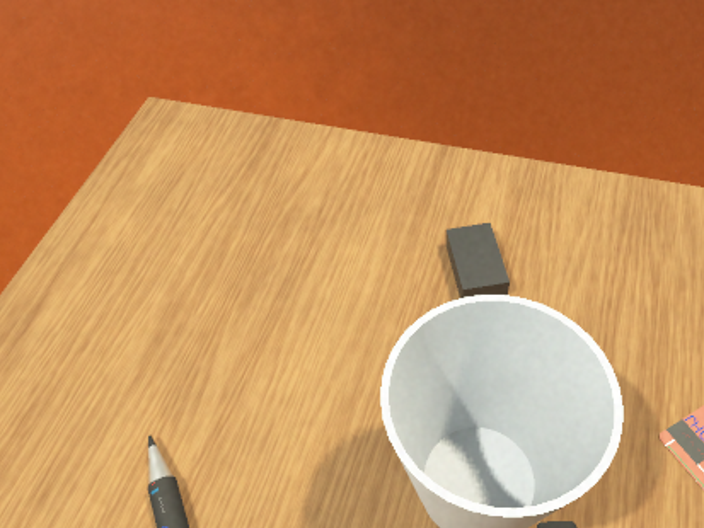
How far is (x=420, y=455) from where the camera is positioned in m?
0.314

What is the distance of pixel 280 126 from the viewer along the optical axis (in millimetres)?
508

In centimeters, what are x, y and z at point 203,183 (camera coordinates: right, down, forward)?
(-11.2, -6.1, 47.9)

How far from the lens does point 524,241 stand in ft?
1.369

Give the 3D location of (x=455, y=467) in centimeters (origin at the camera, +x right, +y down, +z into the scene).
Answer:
(5.6, 11.0, 32.9)

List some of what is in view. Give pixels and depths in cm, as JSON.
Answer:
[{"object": "marker", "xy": [176, 520], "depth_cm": 31.8}, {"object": "block", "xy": [476, 261], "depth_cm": 39.2}, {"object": "cup", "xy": [500, 414], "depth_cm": 32.4}]

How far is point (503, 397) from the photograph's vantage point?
1.023 feet

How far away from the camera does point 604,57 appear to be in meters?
1.664

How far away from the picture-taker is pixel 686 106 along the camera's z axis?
152.5 centimetres

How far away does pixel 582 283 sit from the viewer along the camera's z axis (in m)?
0.393

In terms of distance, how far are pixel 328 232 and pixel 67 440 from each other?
208 mm

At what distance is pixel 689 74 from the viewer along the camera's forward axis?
5.227ft
